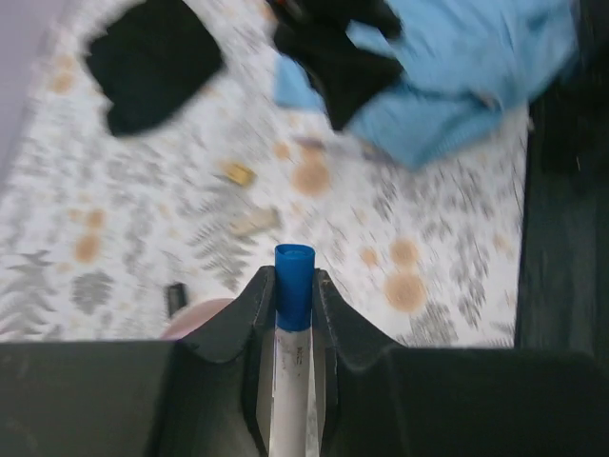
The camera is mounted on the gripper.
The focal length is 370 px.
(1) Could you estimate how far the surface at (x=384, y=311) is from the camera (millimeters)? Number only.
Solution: 385
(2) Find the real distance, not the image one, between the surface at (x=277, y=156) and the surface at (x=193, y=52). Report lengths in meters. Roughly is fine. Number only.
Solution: 0.19
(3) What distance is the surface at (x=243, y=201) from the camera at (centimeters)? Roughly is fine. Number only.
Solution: 44
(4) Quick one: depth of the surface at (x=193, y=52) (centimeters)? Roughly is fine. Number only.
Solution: 50
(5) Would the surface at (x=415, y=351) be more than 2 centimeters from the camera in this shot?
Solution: yes
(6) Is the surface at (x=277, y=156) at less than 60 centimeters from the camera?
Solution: yes
